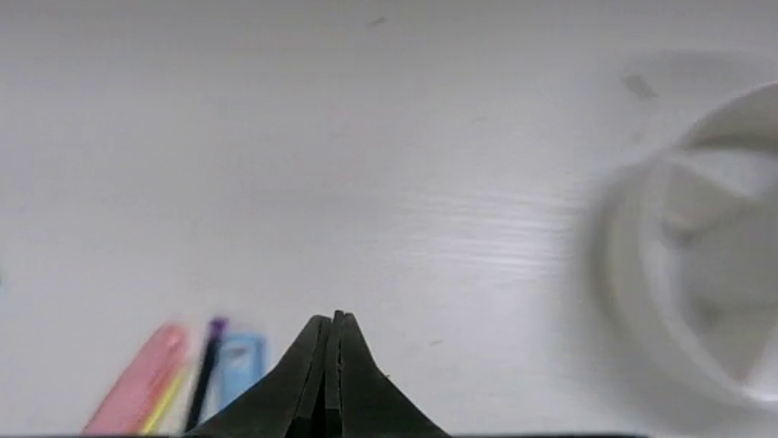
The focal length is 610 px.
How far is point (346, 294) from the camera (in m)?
0.364
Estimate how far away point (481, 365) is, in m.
0.349
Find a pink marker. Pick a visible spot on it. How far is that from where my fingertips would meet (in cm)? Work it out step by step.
Where the fingertips would meet: pixel (334, 327), depth ≈ 14.9 cm
Pink marker: pixel (126, 409), depth ≈ 35.5 cm
Ahead = object depth - fingertip depth = 35.5 - 14.9 = 20.6 cm
Right of the fingertips ≈ -12.9 cm
Down from the fingertips ≈ 7.5 cm
Total distance = sqrt(ahead^2 + right^2 + down^2) = sqrt(20.6^2 + (-12.9)^2 + 7.5^2) = 25.4 cm
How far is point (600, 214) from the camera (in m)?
0.357
